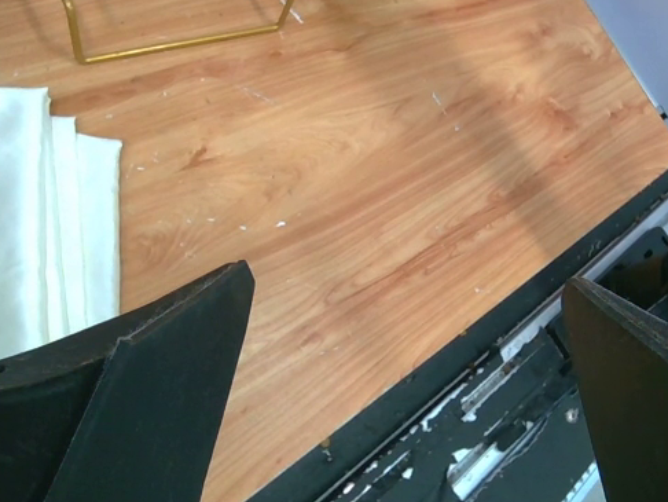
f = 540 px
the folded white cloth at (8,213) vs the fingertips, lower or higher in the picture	higher
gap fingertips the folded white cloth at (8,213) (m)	0.250
